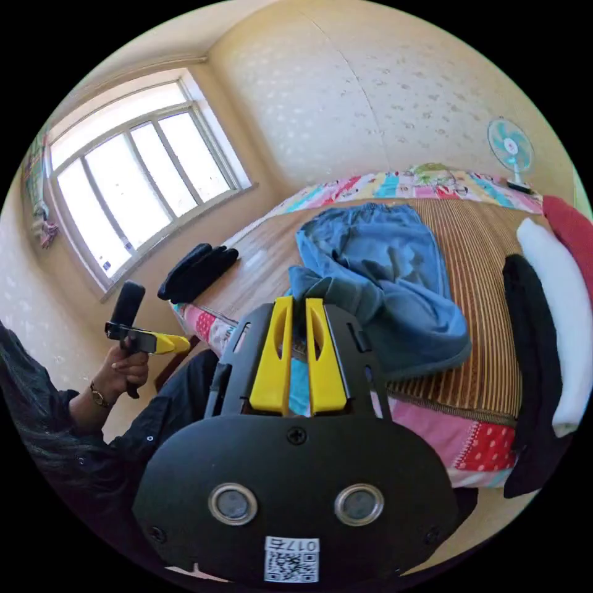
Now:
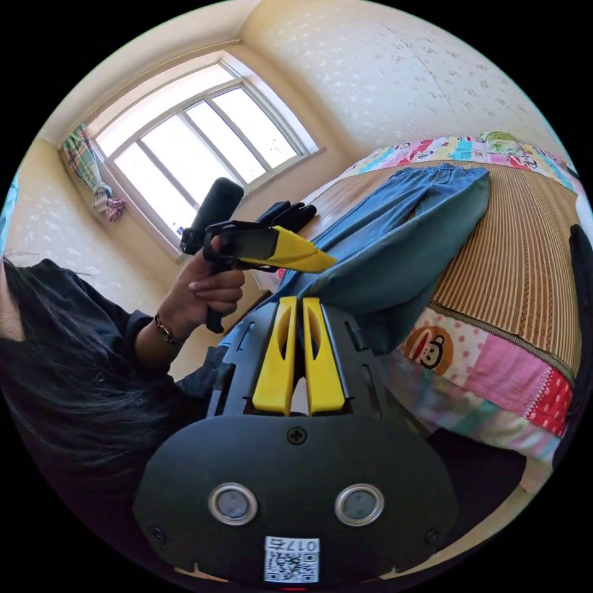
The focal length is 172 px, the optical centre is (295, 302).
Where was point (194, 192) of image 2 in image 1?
[123, 223]
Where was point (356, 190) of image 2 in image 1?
[278, 233]
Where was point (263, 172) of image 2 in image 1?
[194, 205]
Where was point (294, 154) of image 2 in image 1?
[227, 188]
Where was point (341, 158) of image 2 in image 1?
[271, 194]
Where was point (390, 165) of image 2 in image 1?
[314, 205]
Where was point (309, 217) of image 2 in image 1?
[231, 261]
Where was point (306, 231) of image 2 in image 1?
[227, 276]
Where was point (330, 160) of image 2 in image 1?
[260, 197]
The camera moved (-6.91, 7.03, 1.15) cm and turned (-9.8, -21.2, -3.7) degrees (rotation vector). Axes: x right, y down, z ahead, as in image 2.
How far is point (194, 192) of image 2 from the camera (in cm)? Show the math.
Same point in image 1: (123, 223)
Lens distortion: too large to triangulate
Estimated depth ≈ 123.4 cm
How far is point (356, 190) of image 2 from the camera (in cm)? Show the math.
Same point in image 1: (278, 233)
Lens distortion: too large to triangulate
Estimated depth ≈ 69.8 cm
